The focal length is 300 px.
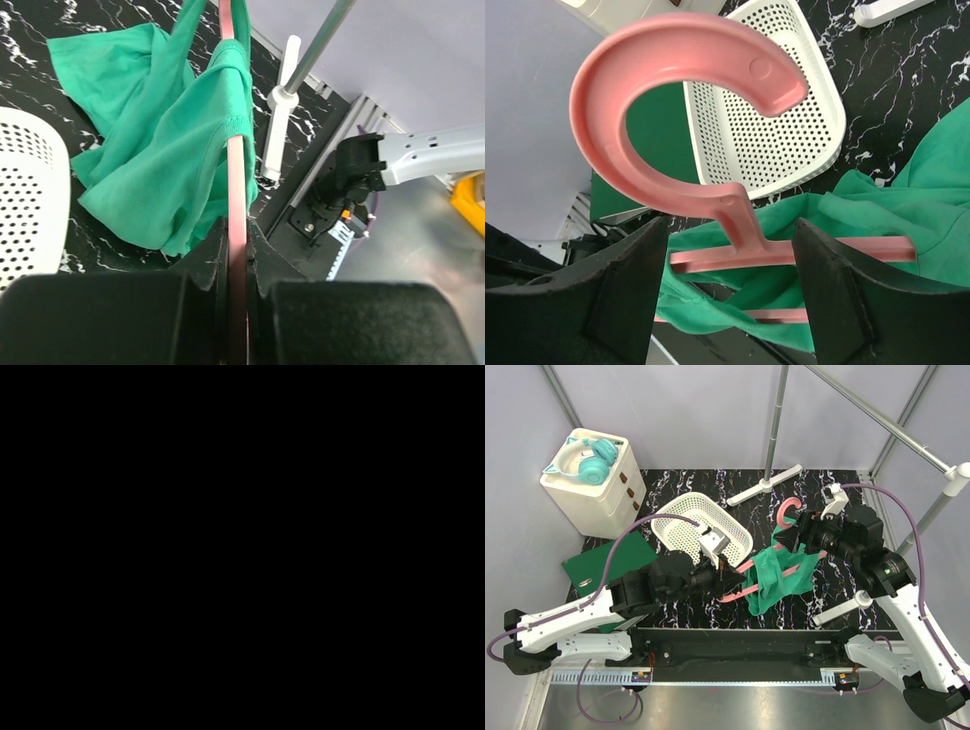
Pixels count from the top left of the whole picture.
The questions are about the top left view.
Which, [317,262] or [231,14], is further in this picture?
[317,262]

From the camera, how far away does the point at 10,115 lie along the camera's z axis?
33.2cm

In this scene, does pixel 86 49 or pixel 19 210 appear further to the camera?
pixel 86 49

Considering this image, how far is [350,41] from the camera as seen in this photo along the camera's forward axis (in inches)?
25.11

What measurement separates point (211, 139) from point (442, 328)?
0.402ft

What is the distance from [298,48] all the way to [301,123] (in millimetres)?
192

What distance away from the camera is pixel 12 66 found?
442 mm

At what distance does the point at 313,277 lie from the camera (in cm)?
7.3

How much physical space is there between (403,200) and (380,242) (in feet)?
0.42

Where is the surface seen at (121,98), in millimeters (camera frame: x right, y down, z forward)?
(-196, -138, 469)

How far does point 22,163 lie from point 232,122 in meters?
0.39

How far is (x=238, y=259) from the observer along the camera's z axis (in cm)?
10.7

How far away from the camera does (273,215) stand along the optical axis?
50.6cm

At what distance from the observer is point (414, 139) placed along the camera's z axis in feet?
1.32

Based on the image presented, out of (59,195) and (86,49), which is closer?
(59,195)

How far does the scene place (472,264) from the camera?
618 millimetres

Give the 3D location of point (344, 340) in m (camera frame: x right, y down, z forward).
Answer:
(0.011, 0.017, 0.033)
